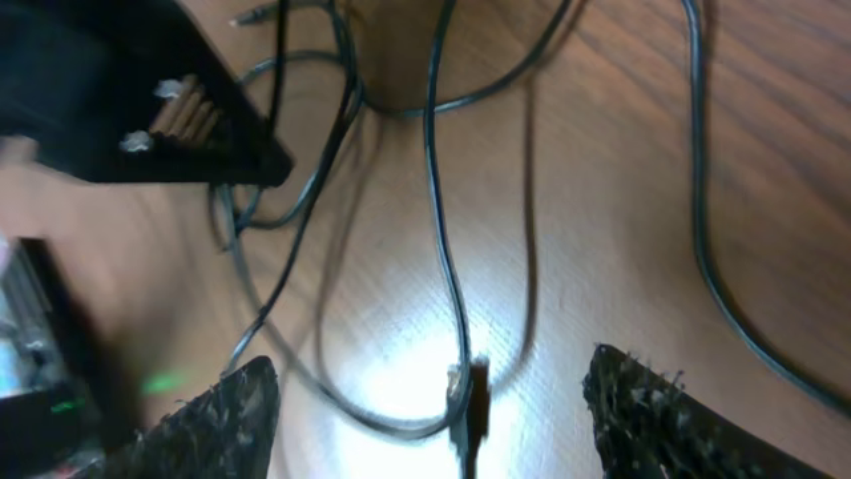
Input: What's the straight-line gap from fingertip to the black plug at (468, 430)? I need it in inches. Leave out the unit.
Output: 5.4
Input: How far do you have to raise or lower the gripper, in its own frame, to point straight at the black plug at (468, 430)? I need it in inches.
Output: down 4.2
